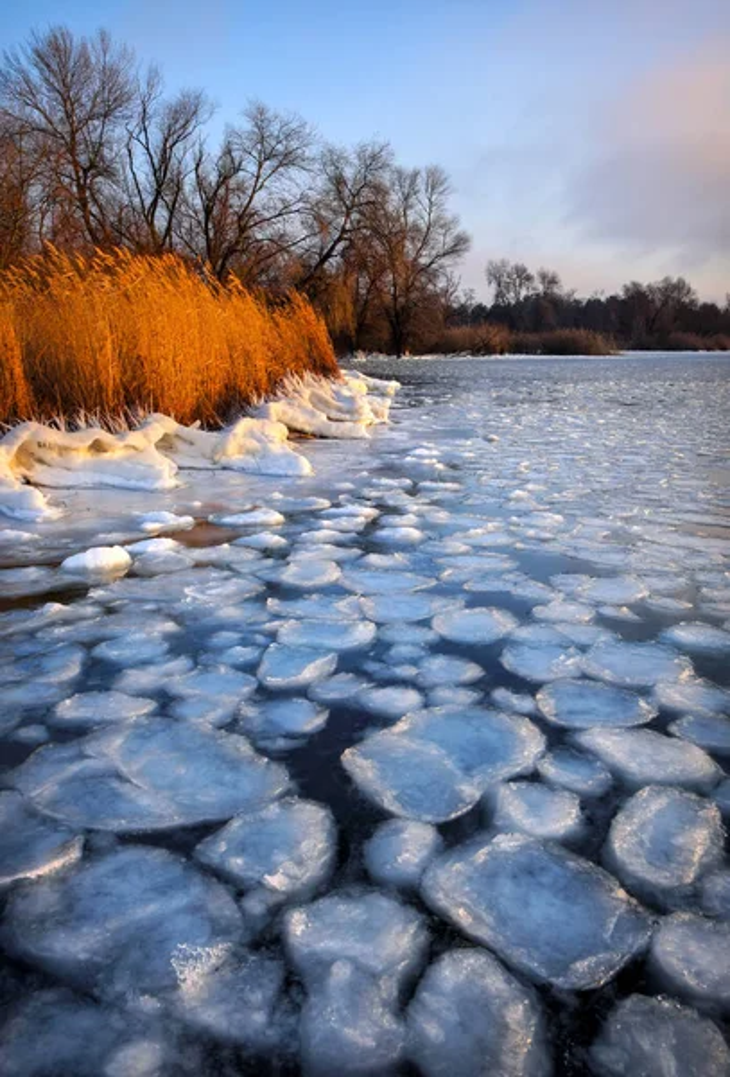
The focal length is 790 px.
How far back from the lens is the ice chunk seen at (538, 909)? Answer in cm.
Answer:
161.1
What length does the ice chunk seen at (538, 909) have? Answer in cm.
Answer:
46.0
